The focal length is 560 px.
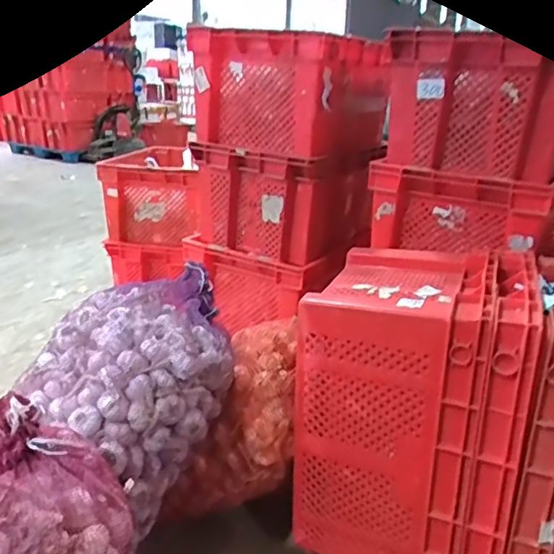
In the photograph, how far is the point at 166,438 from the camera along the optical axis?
3.078 feet

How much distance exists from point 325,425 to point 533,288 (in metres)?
0.461

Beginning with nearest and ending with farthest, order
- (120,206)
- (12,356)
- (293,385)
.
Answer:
(293,385), (12,356), (120,206)

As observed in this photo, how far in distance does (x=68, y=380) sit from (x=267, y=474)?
1.431 feet

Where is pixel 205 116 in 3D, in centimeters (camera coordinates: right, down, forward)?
(-21.9, -49.0, 170.9)

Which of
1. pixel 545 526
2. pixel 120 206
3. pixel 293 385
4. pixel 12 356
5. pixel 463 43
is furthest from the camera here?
pixel 120 206

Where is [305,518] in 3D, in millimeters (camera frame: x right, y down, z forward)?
(57, 482, 1123)

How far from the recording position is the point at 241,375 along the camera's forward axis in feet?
3.702

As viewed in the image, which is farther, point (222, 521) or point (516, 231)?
point (516, 231)

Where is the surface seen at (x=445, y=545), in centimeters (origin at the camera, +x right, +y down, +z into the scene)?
(30.1, 48.0, 100.4)

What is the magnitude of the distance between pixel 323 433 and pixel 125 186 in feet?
5.230

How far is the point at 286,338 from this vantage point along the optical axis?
4.064 ft

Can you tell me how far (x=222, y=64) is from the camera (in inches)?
64.75

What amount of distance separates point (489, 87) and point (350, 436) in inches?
34.73

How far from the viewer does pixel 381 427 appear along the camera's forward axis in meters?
0.990

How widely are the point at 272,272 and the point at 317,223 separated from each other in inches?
7.97

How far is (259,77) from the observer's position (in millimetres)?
1610

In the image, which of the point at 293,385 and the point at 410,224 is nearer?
the point at 293,385

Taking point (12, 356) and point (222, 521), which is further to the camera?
point (12, 356)

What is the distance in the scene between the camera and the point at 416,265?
51.24 inches

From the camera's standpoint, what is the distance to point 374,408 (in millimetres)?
985

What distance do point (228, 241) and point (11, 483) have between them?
1.187 meters

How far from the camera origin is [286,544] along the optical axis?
1219mm
